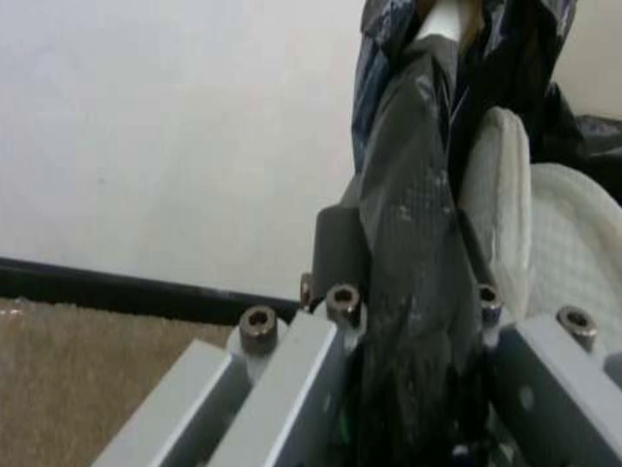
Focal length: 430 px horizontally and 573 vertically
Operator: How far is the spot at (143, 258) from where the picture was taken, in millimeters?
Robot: The estimated depth of the spot at (143, 258) from the camera is 539 mm.
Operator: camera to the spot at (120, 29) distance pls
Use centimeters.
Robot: In camera coordinates, the spot at (120, 29) has a depth of 35.3 cm.
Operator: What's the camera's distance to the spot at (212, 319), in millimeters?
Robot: From the viewpoint of this photo, the spot at (212, 319) is 611 mm away.
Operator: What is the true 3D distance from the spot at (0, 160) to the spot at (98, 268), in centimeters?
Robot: The spot at (98, 268) lies at a distance from the spot at (0, 160) of about 15.2 cm.
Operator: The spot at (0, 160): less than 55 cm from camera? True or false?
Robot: true
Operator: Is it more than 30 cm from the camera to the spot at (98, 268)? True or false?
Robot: true
